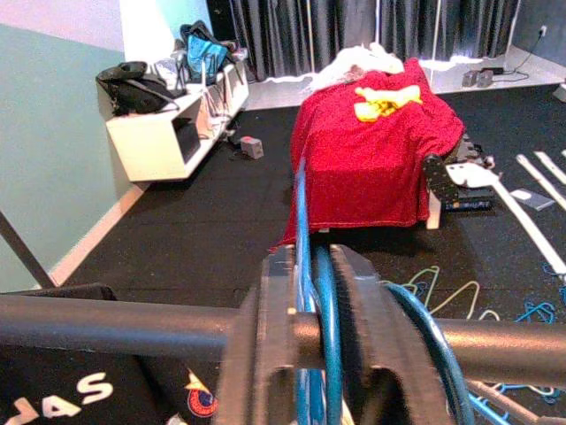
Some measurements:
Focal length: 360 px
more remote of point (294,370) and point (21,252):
Point (21,252)
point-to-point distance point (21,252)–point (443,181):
99 cm
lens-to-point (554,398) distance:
88 cm
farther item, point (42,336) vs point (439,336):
Point (42,336)
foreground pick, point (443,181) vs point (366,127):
Point (443,181)
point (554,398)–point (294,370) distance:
115 cm
